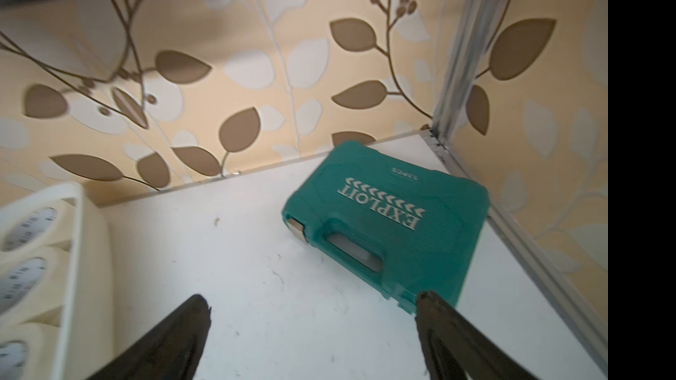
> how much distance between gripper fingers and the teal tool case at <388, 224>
Around 214mm, I'd say.
